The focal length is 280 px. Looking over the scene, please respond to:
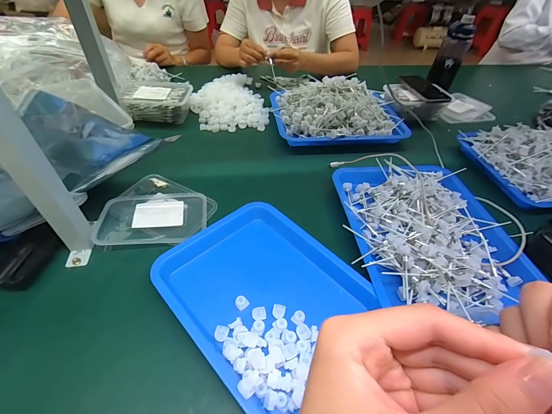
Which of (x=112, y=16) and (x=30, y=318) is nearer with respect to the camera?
(x=30, y=318)

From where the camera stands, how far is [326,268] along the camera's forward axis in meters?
0.433

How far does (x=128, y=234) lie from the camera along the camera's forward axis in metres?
0.455

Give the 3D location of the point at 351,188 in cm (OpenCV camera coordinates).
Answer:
(15.3, -3.8, 57.0)

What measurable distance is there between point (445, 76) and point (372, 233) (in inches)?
29.24

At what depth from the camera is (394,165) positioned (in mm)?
588

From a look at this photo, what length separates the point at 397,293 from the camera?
1.374ft

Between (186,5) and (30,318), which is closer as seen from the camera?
(30,318)

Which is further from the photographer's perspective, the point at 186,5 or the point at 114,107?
the point at 186,5

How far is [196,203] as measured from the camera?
0.511 metres

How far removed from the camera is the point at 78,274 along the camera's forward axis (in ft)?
1.363

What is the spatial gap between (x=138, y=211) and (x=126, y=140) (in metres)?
0.125

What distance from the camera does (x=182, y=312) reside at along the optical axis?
0.358m

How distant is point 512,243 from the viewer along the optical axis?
1.519ft

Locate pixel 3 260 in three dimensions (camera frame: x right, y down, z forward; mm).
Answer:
(-393, 78, 406)

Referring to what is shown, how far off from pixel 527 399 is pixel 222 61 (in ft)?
3.679

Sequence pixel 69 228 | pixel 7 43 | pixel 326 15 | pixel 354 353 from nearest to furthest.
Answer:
1. pixel 354 353
2. pixel 69 228
3. pixel 7 43
4. pixel 326 15

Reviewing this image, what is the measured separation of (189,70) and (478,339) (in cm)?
128.2

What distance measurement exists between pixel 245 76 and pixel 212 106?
0.716 feet

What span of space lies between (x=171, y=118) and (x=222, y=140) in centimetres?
15.0

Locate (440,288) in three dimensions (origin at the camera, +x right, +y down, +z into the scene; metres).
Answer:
(0.234, 0.116, 0.399)

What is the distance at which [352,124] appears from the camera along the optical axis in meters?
0.674

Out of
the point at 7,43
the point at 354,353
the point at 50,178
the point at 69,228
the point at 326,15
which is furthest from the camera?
the point at 326,15
